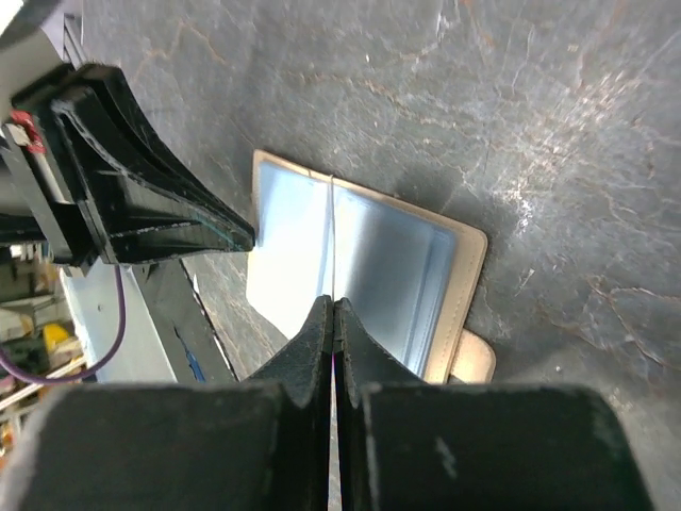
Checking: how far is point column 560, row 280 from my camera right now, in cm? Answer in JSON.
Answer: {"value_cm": 13.8}
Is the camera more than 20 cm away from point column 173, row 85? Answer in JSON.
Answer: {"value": true}
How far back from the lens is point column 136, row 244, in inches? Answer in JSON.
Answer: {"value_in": 9.9}
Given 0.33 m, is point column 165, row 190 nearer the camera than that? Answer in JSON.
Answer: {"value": true}
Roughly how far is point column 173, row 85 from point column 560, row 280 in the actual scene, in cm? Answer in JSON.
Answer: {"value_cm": 32.6}
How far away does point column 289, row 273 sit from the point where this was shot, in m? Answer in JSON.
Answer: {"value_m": 0.244}
